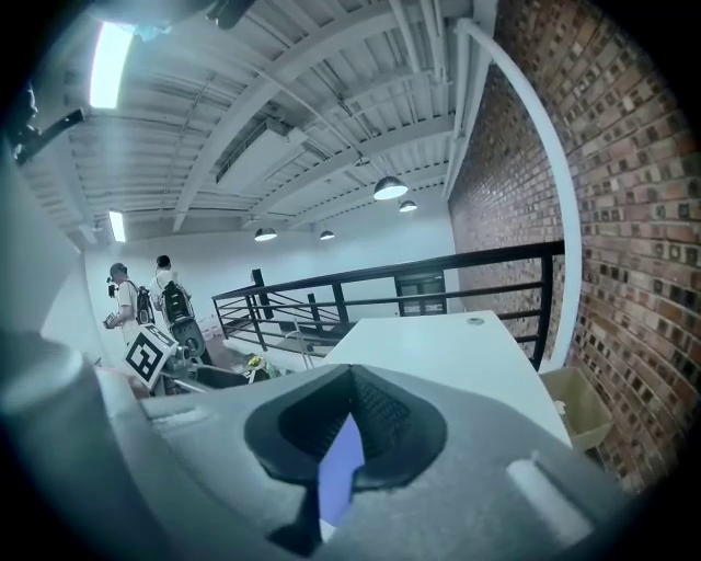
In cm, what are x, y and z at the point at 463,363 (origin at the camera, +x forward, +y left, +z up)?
(35.9, -29.2, -21.1)

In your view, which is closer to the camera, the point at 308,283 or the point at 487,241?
the point at 308,283

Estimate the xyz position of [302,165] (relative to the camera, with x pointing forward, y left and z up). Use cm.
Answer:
(272.3, 92.6, 221.4)

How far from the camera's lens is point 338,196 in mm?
4804

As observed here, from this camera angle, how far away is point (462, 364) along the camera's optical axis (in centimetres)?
35.9

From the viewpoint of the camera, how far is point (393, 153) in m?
2.890

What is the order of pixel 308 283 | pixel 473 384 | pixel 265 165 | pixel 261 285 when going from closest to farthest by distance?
pixel 473 384 < pixel 308 283 < pixel 265 165 < pixel 261 285

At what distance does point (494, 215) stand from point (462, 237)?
2.515m

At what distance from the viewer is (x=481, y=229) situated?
222.7 cm

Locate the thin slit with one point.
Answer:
(345, 444)

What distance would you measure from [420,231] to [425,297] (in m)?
5.250

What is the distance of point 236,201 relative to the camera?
323.1cm

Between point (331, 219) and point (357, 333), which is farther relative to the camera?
point (331, 219)

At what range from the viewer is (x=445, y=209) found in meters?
4.988

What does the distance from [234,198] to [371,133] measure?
3.183 meters

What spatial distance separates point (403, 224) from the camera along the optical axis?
562.9cm

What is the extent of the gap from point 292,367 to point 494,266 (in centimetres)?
292.4

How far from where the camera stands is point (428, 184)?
4762 mm
